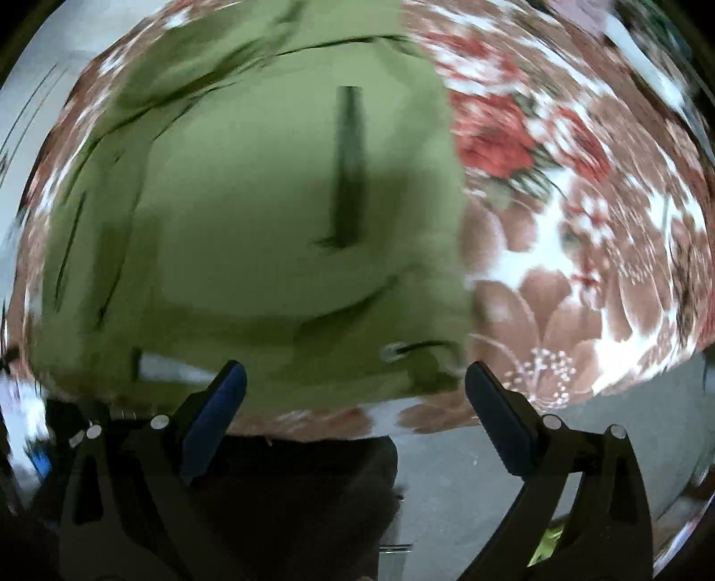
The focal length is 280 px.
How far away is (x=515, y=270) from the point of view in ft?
0.662

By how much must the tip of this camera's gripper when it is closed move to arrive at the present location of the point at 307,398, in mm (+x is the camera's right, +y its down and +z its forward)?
(-35, 36, 47)

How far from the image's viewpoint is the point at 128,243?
0.732 feet

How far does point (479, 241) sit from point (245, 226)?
0.613ft

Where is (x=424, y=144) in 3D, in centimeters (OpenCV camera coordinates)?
(5.9, -12.8, 21.2)

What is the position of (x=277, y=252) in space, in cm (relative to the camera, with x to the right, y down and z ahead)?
(-5.8, -2.8, 19.4)

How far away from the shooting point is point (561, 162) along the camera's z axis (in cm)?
21.8

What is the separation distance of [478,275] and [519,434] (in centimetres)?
15.7

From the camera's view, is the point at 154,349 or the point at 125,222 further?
the point at 125,222

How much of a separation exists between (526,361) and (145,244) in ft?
1.199

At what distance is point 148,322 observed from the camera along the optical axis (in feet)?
0.625

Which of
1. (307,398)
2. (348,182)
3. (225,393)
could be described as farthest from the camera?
(348,182)

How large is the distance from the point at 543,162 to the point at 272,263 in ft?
0.930

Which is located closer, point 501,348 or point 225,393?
point 225,393

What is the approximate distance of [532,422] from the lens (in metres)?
0.066

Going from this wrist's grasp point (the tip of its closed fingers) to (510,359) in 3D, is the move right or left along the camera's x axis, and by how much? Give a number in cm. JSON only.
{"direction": "right", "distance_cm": 12.1}

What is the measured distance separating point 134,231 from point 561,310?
1.405 feet

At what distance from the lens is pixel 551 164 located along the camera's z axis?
0.219 meters

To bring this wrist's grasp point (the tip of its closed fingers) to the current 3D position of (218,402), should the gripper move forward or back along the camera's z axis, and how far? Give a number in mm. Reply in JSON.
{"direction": "back", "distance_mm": 46}

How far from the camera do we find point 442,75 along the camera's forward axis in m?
0.250

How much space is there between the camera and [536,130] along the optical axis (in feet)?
0.745

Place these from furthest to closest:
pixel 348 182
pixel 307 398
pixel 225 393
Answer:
1. pixel 348 182
2. pixel 307 398
3. pixel 225 393

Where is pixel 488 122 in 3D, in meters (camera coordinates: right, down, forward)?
(0.140, -0.180, 0.232)

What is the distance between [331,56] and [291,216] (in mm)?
226

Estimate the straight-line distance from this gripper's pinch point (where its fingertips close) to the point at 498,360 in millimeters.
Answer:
128

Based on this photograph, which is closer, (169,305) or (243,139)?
(169,305)

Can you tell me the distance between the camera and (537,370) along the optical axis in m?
0.192
